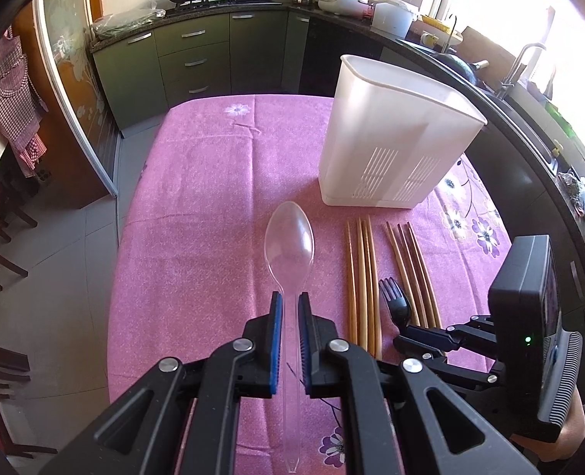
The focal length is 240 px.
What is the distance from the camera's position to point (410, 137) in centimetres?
17.4

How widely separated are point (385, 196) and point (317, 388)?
235 mm

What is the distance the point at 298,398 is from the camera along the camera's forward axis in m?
0.171

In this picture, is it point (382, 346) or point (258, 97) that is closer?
point (382, 346)

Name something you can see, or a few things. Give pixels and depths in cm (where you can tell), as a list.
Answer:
- pink cloth (199, 206): 25.3 cm
- white holder (391, 144): 18.2 cm
- clear spoon (290, 240)

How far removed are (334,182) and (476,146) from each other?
0.700m

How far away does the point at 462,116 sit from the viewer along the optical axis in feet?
0.472

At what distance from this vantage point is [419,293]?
227 mm

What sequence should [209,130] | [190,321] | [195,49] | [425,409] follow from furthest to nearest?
[195,49] → [209,130] → [190,321] → [425,409]

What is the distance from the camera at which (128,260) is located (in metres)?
0.210

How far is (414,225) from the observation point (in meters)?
0.274

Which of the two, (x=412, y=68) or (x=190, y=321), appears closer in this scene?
(x=190, y=321)

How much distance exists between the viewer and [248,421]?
15.6cm

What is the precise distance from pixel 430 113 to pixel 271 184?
7.55 inches

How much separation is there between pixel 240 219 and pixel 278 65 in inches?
68.42

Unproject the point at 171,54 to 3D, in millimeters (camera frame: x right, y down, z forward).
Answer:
(-744, -1147, 995)

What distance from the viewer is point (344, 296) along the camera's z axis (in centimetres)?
22.1

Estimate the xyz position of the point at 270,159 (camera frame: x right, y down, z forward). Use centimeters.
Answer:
(-2.9, -10.2, 29.8)
